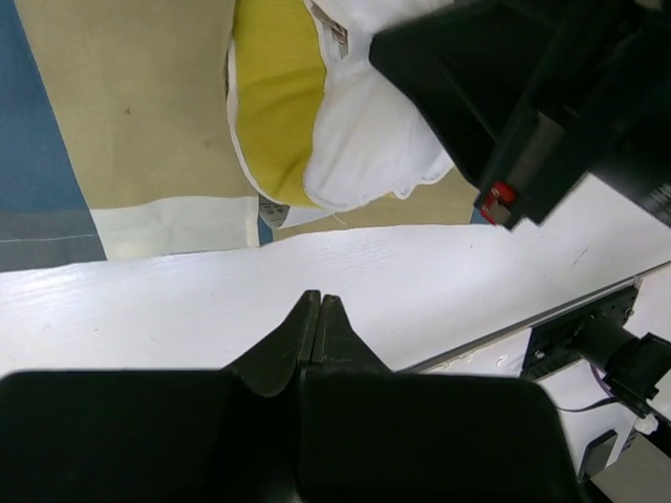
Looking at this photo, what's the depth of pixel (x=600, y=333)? 0.53 metres
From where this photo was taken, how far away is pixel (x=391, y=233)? 0.36 metres
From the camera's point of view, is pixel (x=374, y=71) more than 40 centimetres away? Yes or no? no
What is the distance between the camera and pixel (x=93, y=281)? 0.27 metres
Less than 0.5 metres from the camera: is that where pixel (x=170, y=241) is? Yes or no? yes
